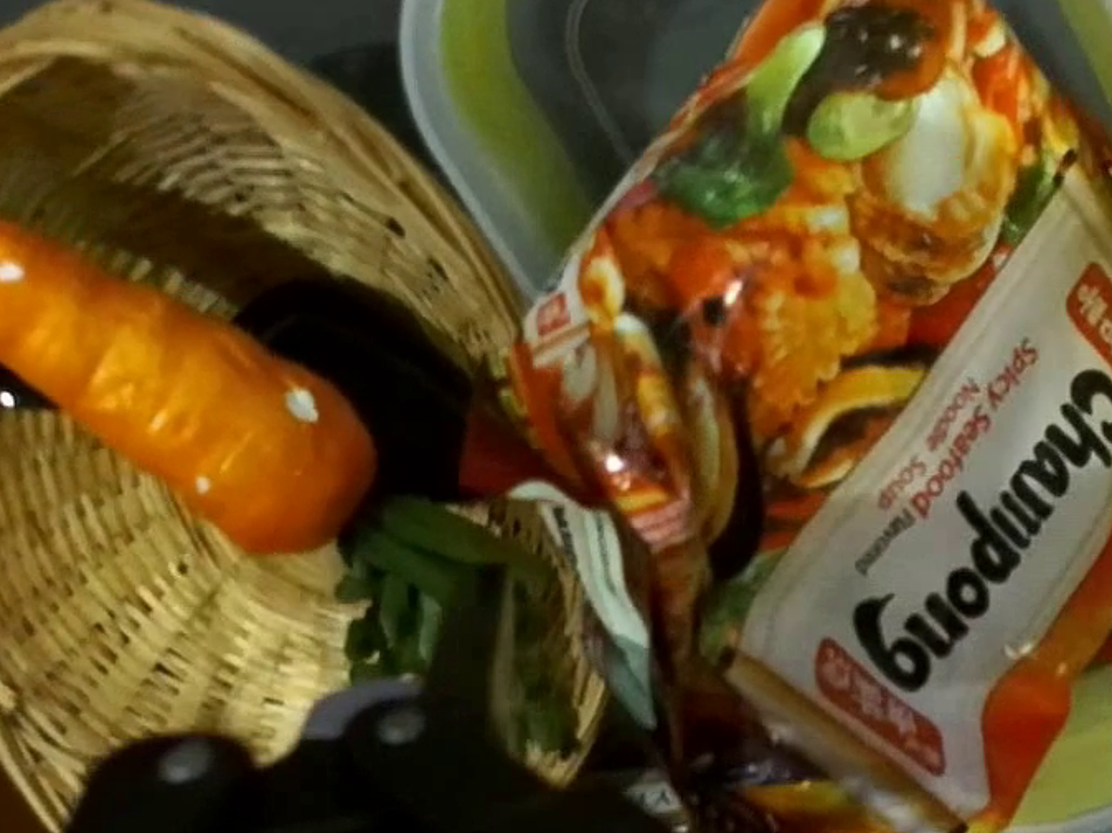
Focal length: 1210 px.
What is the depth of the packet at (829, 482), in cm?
23.1
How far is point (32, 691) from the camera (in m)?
0.312
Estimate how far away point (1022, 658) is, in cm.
23.1
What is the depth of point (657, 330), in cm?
20.2
